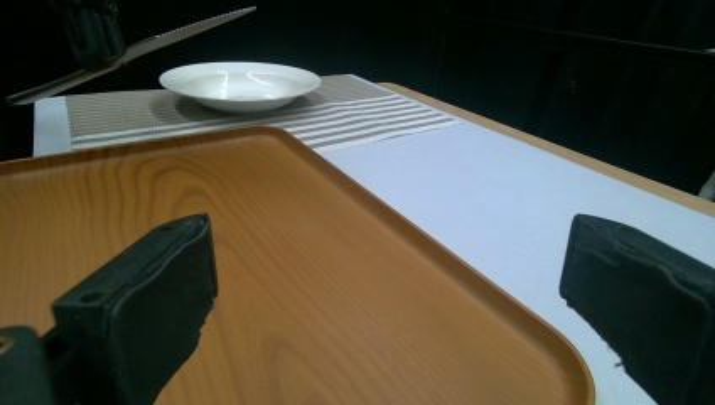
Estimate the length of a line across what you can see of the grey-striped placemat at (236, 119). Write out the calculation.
Physical size ≈ 46.3 cm
Opposite edges: (72, 132), (425, 106)
Apparent size = √((425 - 72)² + (132 - 106)²) = 354 px
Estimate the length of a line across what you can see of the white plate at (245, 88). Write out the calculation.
Physical size ≈ 18.9 cm
Opposite edges: (167, 87), (314, 87)
Apparent size = 314 - 167 = 147 px
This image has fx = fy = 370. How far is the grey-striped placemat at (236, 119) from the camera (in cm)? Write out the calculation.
Distance = focal length · physical size / apparent size = 370 · 46.3 / 354 = 48.4 cm
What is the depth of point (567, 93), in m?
1.113
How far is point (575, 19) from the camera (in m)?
1.065
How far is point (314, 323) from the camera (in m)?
0.198
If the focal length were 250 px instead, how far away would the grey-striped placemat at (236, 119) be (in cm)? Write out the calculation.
Distance = focal length · physical size / apparent size = 250 · 46.3 / 354 = 32.7 cm
